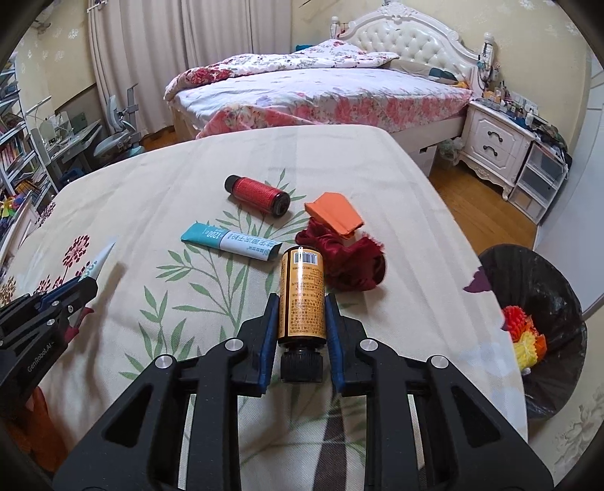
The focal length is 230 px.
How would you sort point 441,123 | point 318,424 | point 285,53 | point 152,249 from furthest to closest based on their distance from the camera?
1. point 285,53
2. point 441,123
3. point 152,249
4. point 318,424

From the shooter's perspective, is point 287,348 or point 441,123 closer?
point 287,348

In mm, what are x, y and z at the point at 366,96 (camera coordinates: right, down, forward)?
(227, -527, 690)

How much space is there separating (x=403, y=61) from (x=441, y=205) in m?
1.98

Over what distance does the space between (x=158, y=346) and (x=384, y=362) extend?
0.14 meters

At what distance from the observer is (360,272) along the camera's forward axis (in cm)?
13.1

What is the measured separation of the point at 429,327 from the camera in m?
0.13

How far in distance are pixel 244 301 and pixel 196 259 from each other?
0.06m

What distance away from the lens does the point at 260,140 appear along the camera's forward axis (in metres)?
0.32

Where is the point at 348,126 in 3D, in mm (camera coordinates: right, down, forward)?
(75, -194, 345)

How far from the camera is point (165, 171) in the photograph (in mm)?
286

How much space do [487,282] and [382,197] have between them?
0.417ft

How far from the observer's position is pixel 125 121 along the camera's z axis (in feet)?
4.76

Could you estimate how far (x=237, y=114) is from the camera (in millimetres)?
455

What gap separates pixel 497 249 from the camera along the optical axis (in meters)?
0.26

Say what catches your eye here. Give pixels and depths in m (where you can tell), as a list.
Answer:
- amber bottle [302,294]: 0.112 m
- bench [169,182]: 0.263 m
- bin [558,286]

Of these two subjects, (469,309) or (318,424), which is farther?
(469,309)

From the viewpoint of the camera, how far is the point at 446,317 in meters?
0.13
